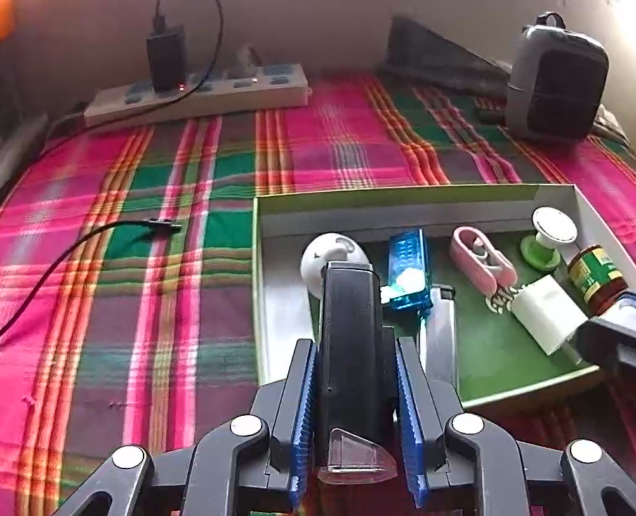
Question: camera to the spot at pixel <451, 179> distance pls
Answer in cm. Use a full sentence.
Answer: The camera is separated from the spot at pixel <451, 179> by 31.6 cm.

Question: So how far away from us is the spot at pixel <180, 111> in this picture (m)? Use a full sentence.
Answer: The spot at pixel <180, 111> sits 0.382 m from the camera.

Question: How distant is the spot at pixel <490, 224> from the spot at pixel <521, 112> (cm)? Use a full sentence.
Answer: Measured point to point, the spot at pixel <521, 112> and the spot at pixel <490, 224> are 17.8 cm apart.

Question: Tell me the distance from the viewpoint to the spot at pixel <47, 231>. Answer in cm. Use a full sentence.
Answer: In camera coordinates, the spot at pixel <47, 231> has a depth of 26.4 cm.

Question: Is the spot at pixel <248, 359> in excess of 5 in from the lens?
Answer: yes

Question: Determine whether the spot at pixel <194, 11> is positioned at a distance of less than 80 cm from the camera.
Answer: yes

